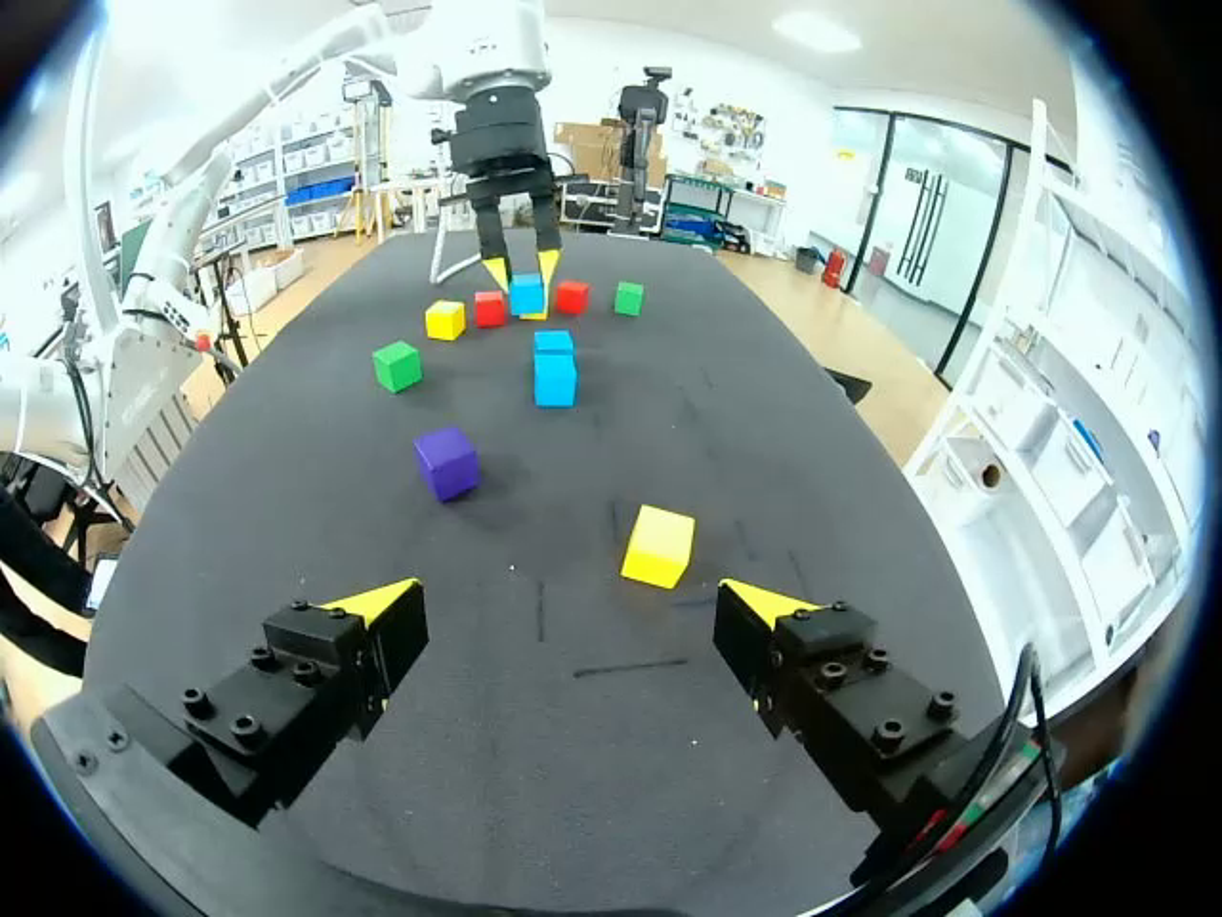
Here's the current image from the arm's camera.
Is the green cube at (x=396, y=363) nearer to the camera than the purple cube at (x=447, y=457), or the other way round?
the purple cube
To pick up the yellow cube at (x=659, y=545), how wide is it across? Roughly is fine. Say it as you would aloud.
three centimetres
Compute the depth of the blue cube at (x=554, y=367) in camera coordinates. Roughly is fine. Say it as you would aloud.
thirty-one centimetres
